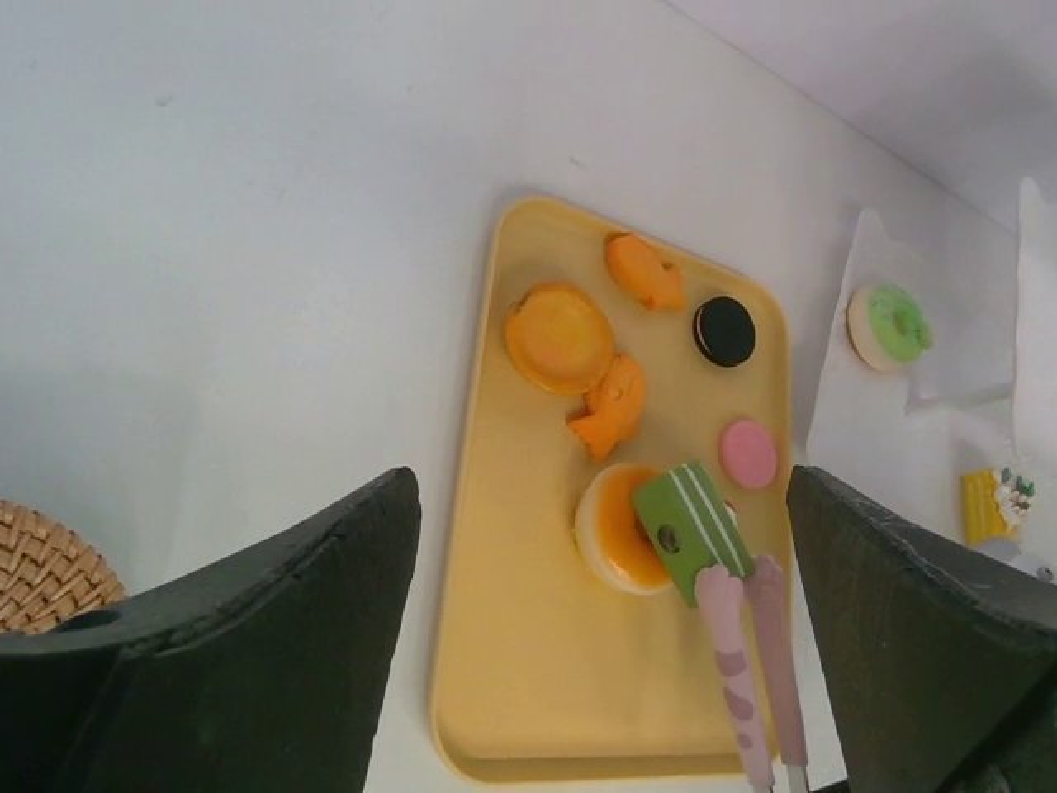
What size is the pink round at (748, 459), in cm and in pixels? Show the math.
Physical size ≈ 4.4 cm
Opposite edges: (748, 420), (748, 488)
Apparent size = 488 - 420 = 68 px
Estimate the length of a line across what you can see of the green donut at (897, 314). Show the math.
Physical size ≈ 6.4 cm
Opposite edges: (879, 285), (916, 359)
Apparent size = √((916 - 879)² + (359 - 285)²) = 83 px
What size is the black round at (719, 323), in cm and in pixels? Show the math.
Physical size ≈ 4.6 cm
Opposite edges: (708, 301), (739, 363)
Apparent size = √((739 - 708)² + (363 - 301)²) = 69 px
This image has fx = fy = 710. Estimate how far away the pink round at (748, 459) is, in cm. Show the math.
Distance = focal length · physical size / apparent size = 710 · 4.4 / 68 = 45.9 cm
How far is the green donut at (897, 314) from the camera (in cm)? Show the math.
Distance = focal length · physical size / apparent size = 710 · 6.4 / 83 = 54.7 cm
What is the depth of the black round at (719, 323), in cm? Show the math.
Distance = focal length · physical size / apparent size = 710 · 4.6 / 69 = 47.3 cm
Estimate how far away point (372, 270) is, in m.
0.358
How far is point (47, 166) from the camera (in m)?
0.292
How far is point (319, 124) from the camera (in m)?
0.361
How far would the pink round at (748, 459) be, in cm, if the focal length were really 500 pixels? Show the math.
Distance = focal length · physical size / apparent size = 500 · 4.4 / 68 = 32.4 cm
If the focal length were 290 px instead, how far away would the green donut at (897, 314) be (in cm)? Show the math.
Distance = focal length · physical size / apparent size = 290 · 6.4 / 83 = 22.4 cm
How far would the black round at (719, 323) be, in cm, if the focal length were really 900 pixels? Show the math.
Distance = focal length · physical size / apparent size = 900 · 4.6 / 69 = 60.0 cm
